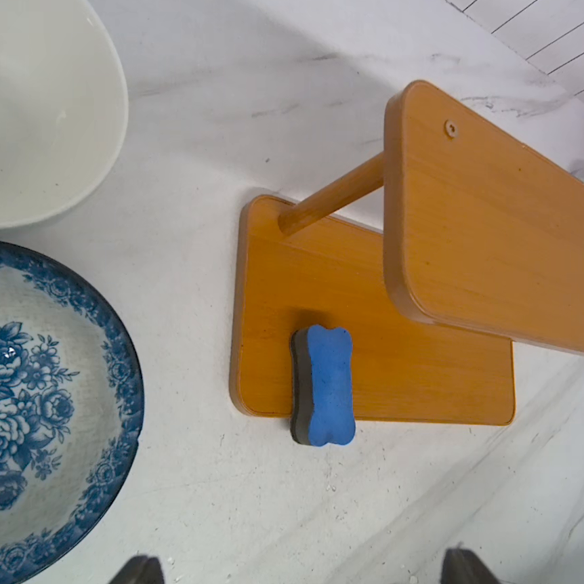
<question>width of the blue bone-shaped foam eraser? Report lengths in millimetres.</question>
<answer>36mm</answer>
